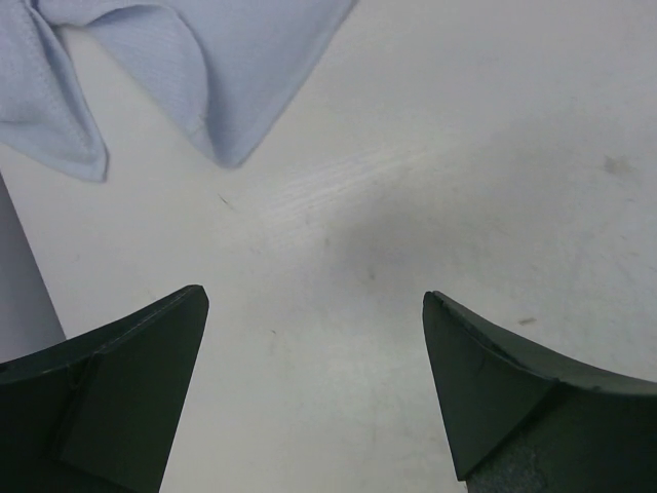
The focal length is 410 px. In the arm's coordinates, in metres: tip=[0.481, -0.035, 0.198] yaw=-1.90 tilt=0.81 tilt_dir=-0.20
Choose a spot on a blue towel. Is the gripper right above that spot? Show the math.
Blue towel: at (222, 64)
Going straight down, the gripper lands at: (352, 254)
Offset right in the image: about -0.103 m
Offset up in the image: about 0.149 m
Image right, in the arm's axes = (cos(yaw), sin(yaw)) = (cos(-1.90), sin(-1.90)) = (-0.323, -0.946)
Image up, in the arm's axes = (-sin(yaw), cos(yaw)) = (0.946, -0.323)
Move = offset right * image right + offset up * image up = -0.103 * (-0.323, -0.946) + 0.149 * (0.946, -0.323) = (0.174, 0.049) m
Goal = tip + move = (0.481, -0.035) + (0.174, 0.049) = (0.655, 0.014) m
Length of the move = sqrt(0.174^2 + 0.049^2) = 0.181 m
Lined up (within 0.02 m)? 0.181 >= 0.02, so no
